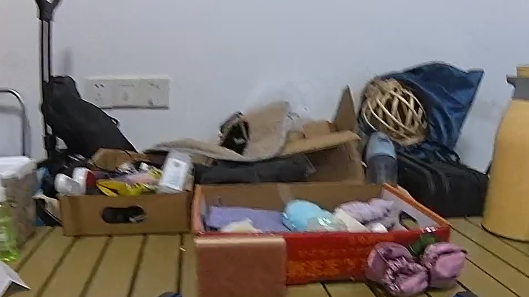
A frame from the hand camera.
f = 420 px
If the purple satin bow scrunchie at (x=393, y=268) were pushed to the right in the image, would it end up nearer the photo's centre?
No
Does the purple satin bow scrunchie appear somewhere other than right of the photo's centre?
No
